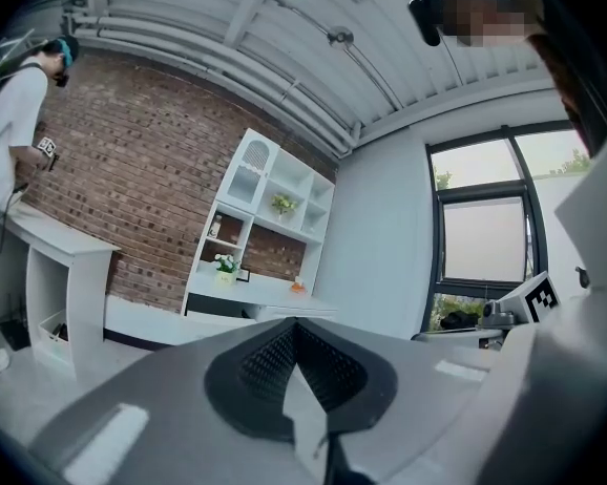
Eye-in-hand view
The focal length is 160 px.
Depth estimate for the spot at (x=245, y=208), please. ~1050 millimeters
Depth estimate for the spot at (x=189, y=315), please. ~566 millimeters
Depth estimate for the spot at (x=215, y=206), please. ~941 millimeters
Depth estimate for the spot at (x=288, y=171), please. ~1485 millimeters
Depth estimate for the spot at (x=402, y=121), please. ~1351 millimeters
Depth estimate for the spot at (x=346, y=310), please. ~1415 millimeters
